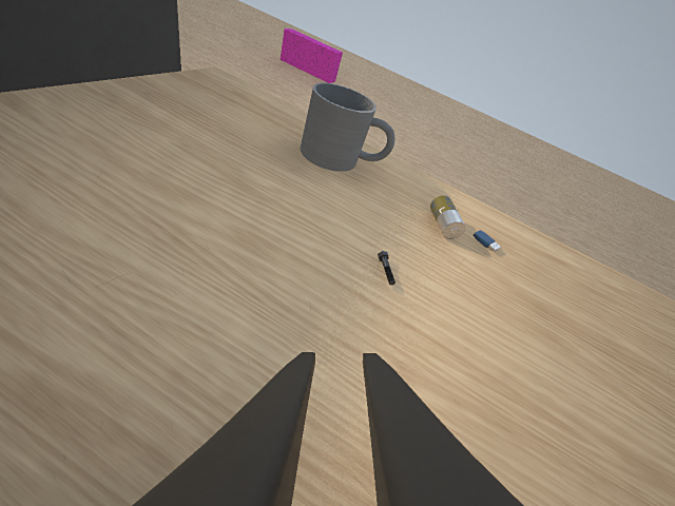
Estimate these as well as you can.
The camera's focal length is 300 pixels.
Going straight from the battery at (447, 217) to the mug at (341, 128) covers 0.157 metres.
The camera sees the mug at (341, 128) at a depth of 0.344 metres.
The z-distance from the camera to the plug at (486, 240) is 0.355 metres.
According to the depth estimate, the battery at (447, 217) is 0.338 metres from the camera.
